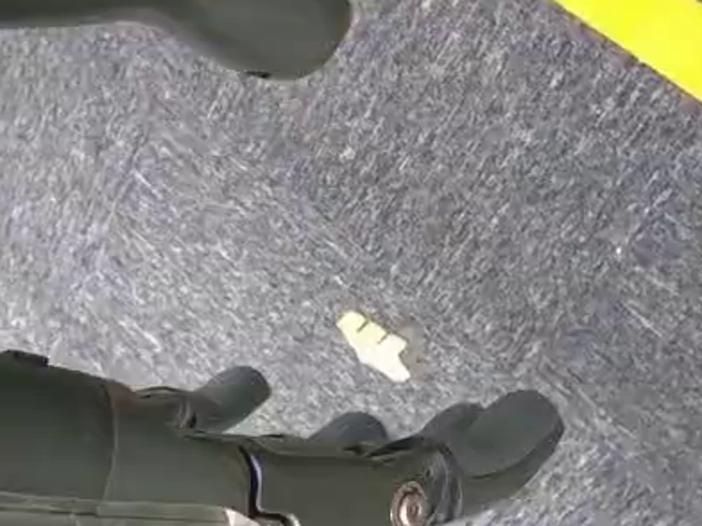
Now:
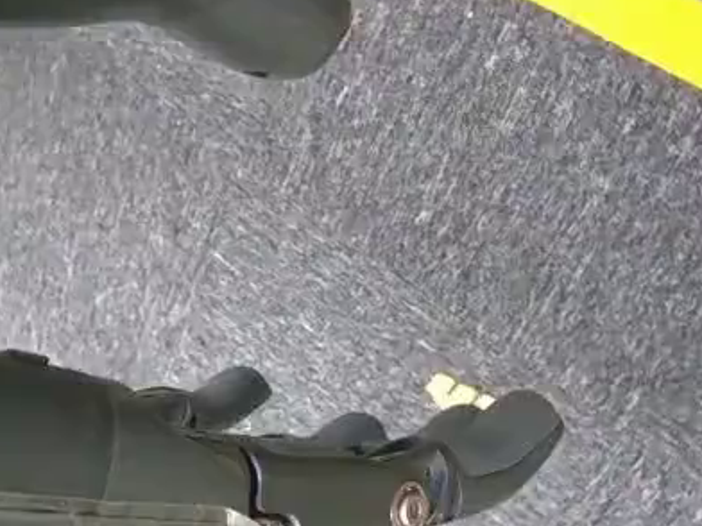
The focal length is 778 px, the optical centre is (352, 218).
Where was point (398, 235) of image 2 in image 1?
[321, 170]
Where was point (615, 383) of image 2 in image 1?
[517, 332]
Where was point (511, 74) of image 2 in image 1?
[446, 17]
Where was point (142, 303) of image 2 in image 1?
[60, 218]
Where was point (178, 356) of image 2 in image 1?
[93, 275]
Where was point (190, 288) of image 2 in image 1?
[110, 207]
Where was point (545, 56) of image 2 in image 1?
[481, 2]
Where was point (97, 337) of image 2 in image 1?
[12, 249]
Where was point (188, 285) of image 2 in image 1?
[108, 203]
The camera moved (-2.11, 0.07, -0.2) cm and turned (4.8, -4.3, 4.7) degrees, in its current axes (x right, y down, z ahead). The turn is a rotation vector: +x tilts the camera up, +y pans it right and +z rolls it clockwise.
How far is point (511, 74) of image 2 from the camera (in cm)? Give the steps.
Same point in image 1: (446, 17)
Lens distortion: small
With the camera's turn undone = (446, 17) rotated by (-4.8, 4.3, -4.7) degrees = (489, 74)
Parallax in x = 489 - 511 = -22 px
Pixels from centre = 489 - 352 = 137 px
Depth = (focal length * move right - pixels from centre * move ahead) / parallax = (778 * (-2.11) - 137 * (-0.2)) / (-22) = (-1641.58 - (-27.4)) / (-22) = -1614.18 / (-22) = 73.4 cm
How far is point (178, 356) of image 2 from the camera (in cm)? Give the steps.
Same point in image 1: (93, 275)
Lens distortion: small
With the camera's turn undone = (93, 275) rotated by (-4.8, 4.3, -4.7) degrees = (162, 358)
Parallax in x = 162 - 178 = -16 px
Pixels from centre = 162 - 352 = -190 px
Depth = (focal length * move right - pixels from centre * move ahead) / parallax = (778 * (-2.11) - (-190) * (-0.2)) / (-16) = (-1641.58 - 38) / (-16) = -1679.58 / (-16) = 105.0 cm
